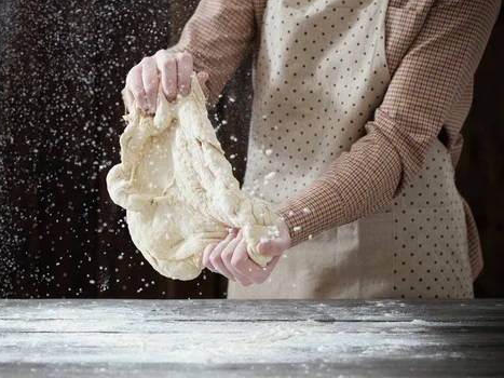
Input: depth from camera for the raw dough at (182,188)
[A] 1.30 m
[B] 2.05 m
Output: [A] 1.30 m
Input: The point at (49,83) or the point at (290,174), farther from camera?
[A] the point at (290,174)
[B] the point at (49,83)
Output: [B] the point at (49,83)
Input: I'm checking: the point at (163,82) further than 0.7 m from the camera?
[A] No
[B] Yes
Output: [B] Yes
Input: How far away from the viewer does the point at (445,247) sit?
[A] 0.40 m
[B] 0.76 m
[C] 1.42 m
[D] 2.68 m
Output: [C] 1.42 m
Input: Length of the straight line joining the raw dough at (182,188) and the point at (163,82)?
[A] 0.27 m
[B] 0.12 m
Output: [B] 0.12 m
